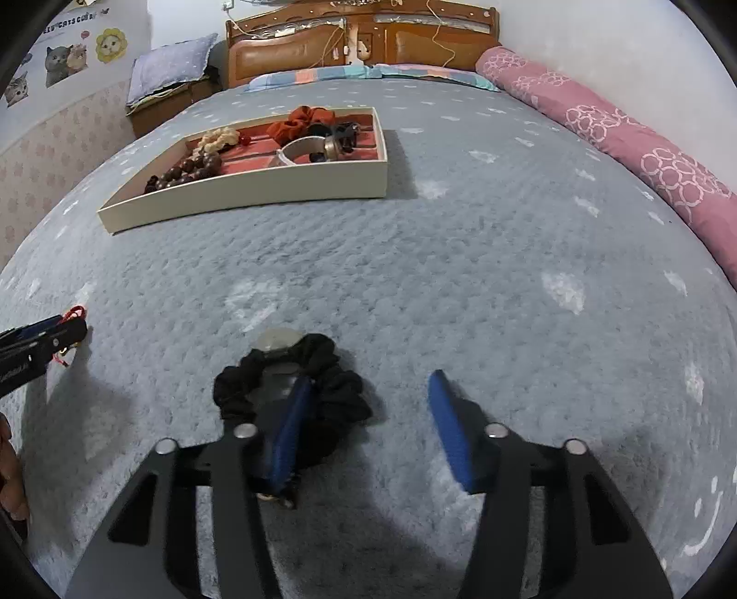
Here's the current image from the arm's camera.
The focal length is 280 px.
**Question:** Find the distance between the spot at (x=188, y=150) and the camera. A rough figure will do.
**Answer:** 37 cm

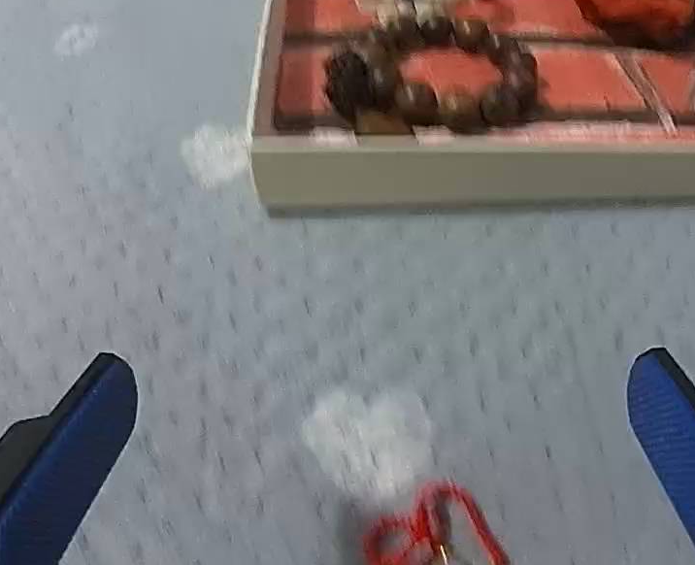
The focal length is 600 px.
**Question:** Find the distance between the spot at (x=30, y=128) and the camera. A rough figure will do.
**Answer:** 27 cm

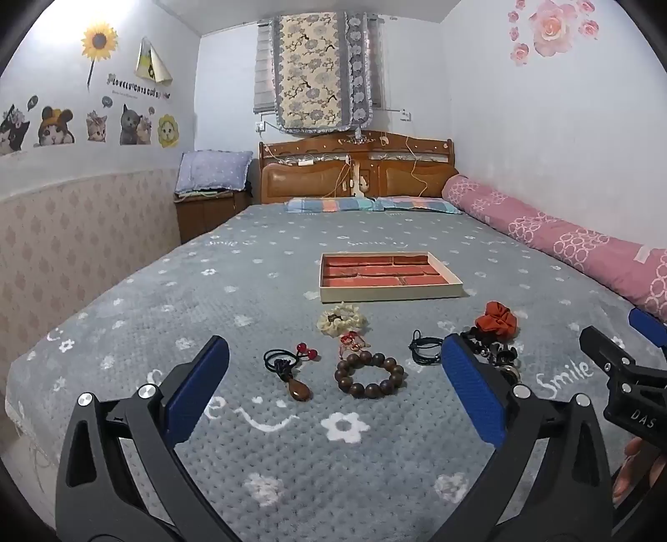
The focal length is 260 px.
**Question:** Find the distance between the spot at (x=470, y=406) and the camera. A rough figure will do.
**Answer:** 8 cm

